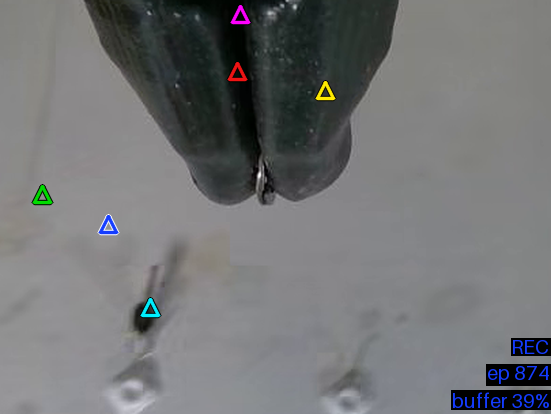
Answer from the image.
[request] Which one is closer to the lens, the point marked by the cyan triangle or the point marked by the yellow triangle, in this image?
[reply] It's the point marked by the yellow triangle.
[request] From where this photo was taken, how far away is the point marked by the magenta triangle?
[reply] 63 mm, roughly.
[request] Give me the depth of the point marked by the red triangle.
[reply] Maybe 66 mm.
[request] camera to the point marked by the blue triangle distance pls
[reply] Roughly 645 mm from the viewpoint.
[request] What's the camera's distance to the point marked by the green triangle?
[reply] I'd say 649 mm.
